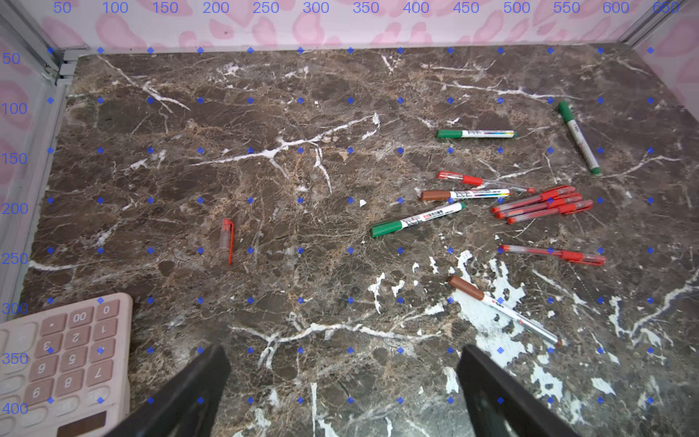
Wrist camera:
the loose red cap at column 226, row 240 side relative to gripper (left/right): left
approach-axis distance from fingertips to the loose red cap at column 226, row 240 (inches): 7
